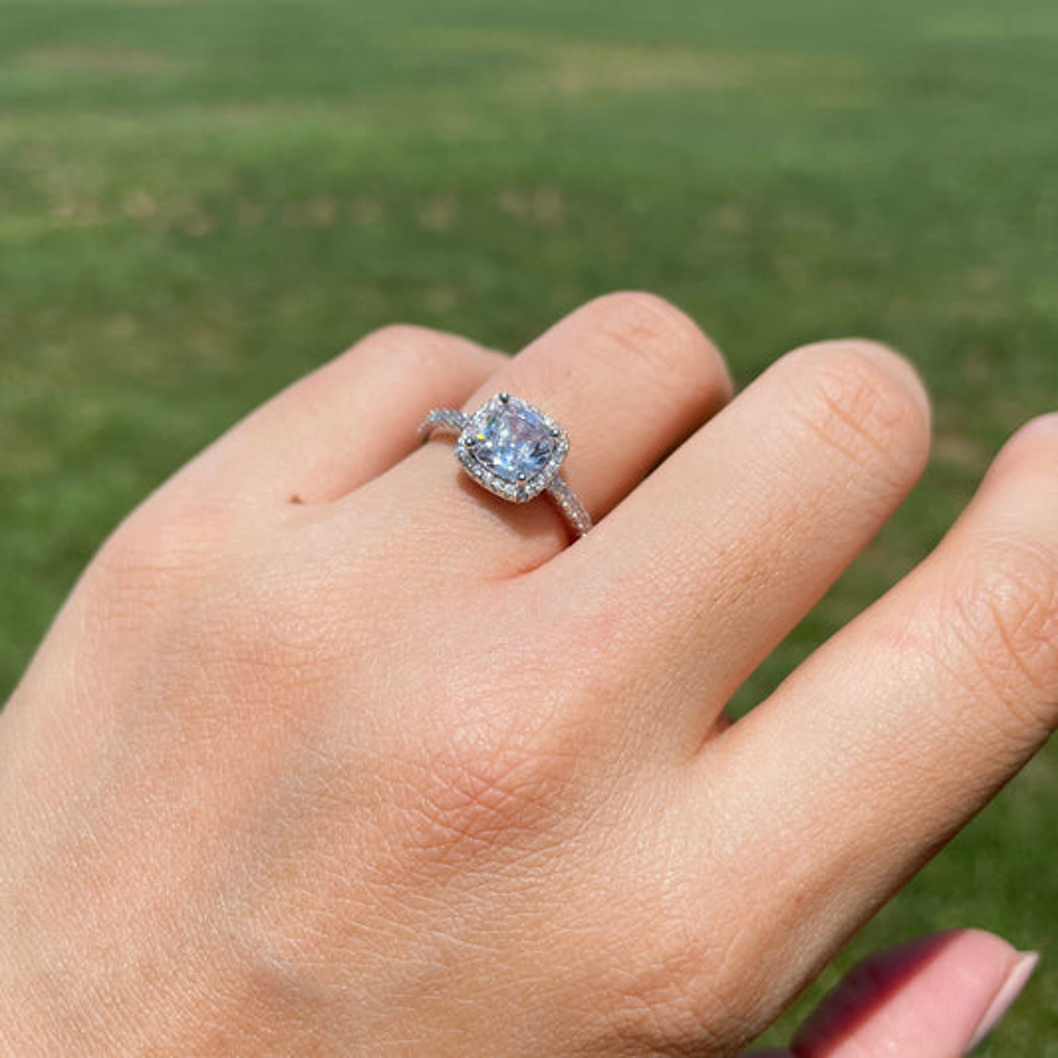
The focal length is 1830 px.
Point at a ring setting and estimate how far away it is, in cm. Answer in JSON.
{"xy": [513, 451], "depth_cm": 18.0}
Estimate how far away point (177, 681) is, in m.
0.18
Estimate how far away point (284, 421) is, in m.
0.20
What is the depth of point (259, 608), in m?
0.18
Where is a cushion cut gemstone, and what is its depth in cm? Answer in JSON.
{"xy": [513, 441], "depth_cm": 18.1}
